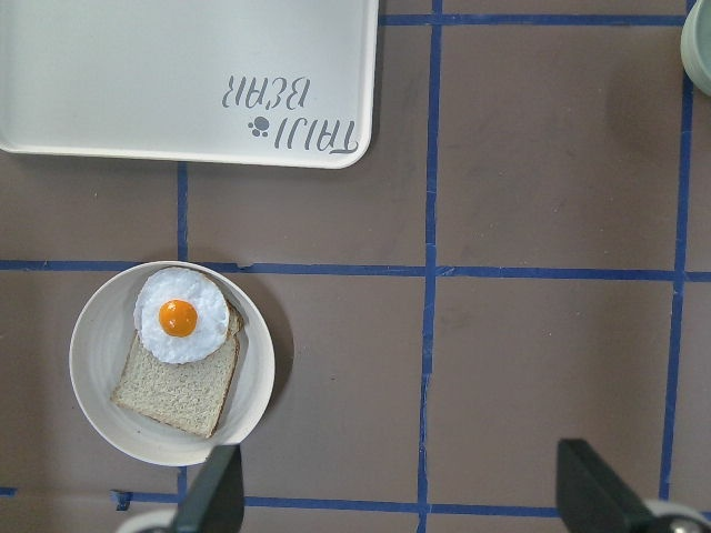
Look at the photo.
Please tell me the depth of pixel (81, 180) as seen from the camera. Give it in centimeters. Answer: It's 51.2 cm away.
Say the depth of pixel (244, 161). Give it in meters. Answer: 0.497 m or so.
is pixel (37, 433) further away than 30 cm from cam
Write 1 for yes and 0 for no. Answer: 1
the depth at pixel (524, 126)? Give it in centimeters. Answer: 49.2 cm, roughly.
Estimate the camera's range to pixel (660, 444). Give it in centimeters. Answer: Roughly 50.9 cm.
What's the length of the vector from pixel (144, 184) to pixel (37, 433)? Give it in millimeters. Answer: About 283 mm, straight-line.
